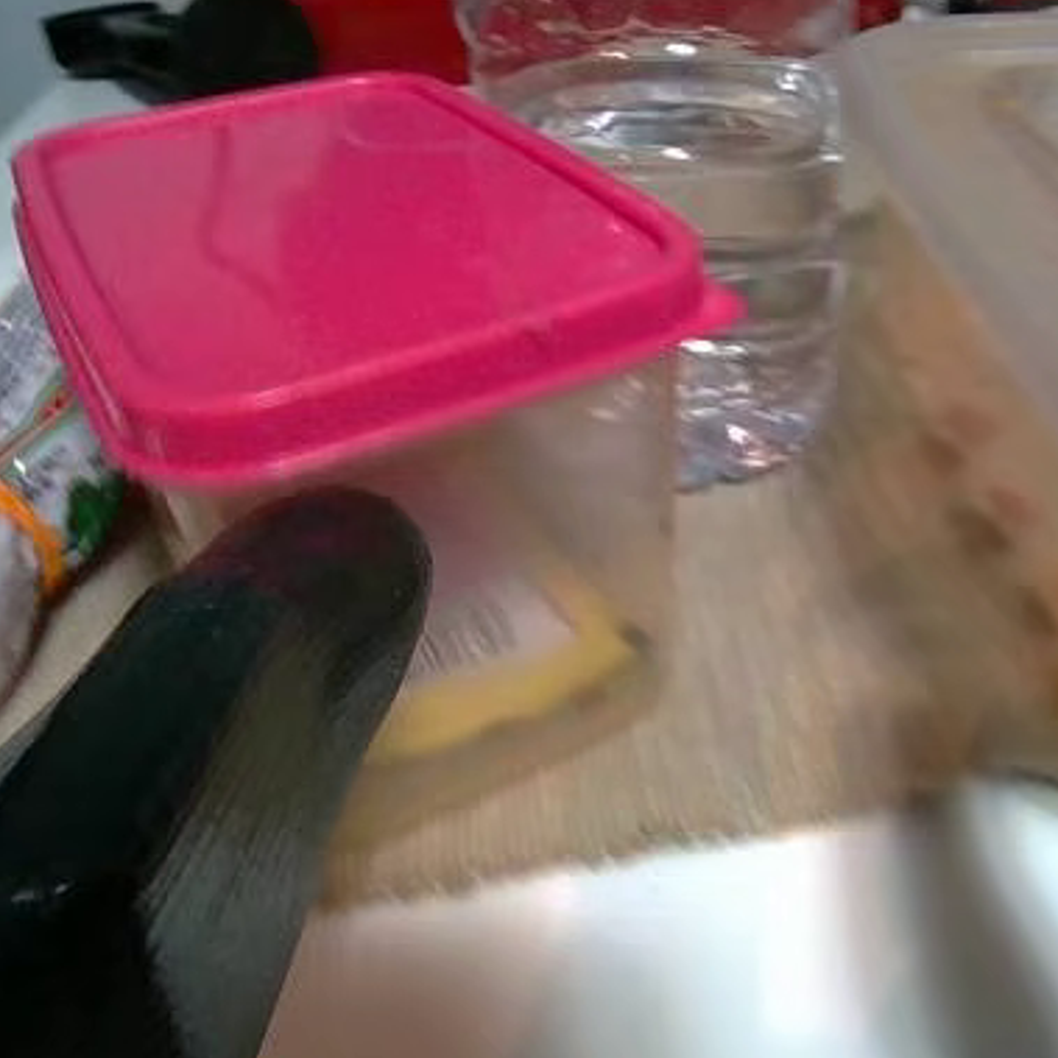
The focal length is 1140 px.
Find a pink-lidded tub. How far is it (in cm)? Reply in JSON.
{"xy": [353, 283], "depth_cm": 12.1}
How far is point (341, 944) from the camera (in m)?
0.141
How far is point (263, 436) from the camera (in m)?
0.102
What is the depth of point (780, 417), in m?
0.206
